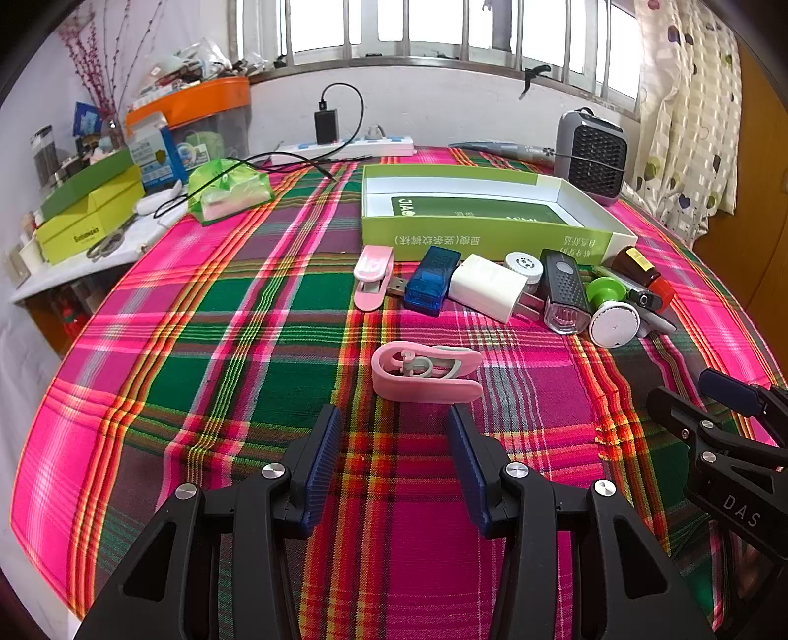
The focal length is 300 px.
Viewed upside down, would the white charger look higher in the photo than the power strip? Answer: Yes
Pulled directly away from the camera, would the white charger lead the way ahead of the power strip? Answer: No
